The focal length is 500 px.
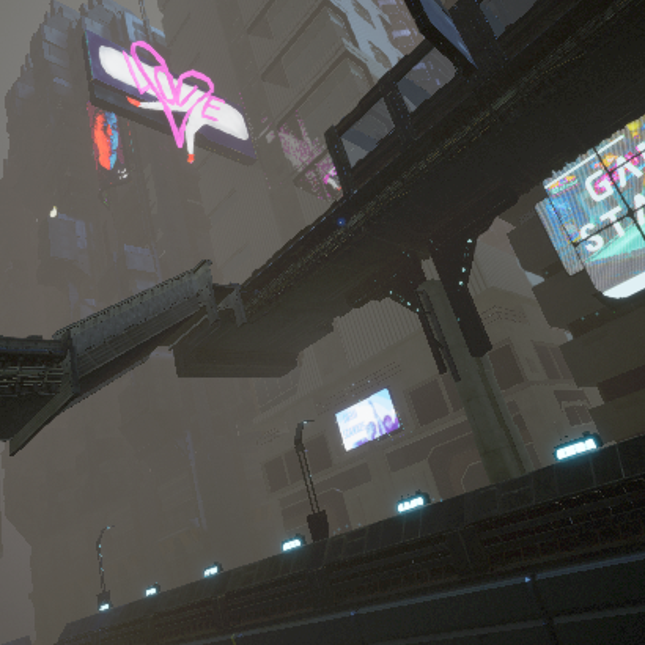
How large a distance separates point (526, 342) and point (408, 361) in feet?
24.7

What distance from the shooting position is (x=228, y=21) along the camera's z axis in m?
51.8

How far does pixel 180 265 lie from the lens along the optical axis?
2209 inches

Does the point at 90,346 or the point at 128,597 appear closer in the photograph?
the point at 90,346

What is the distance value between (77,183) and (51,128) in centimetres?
1053

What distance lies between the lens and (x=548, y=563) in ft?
37.4

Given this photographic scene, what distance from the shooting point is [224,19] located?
2063 inches

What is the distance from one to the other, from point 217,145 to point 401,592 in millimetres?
38652

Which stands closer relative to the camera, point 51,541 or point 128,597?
point 128,597

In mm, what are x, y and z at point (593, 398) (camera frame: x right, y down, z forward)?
(18888, 5303, 33086)

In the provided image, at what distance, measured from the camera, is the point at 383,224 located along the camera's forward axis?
1721 cm

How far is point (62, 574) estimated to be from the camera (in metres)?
68.4

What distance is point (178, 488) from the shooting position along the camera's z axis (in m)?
49.9

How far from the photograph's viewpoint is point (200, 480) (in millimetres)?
48005

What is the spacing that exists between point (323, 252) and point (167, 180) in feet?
158

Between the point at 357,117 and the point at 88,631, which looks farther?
the point at 88,631

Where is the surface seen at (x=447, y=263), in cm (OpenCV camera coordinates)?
(458, -212, 1782)

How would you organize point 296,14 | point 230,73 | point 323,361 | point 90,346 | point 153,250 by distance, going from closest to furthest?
point 90,346
point 323,361
point 296,14
point 230,73
point 153,250

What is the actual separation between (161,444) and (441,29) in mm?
46090

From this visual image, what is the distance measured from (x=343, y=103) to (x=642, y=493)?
3673cm

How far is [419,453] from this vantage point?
103 feet

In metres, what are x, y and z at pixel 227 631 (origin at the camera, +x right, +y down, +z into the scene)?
(-3.58, 11.96, 19.78)

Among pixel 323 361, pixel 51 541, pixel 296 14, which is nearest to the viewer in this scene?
pixel 323 361
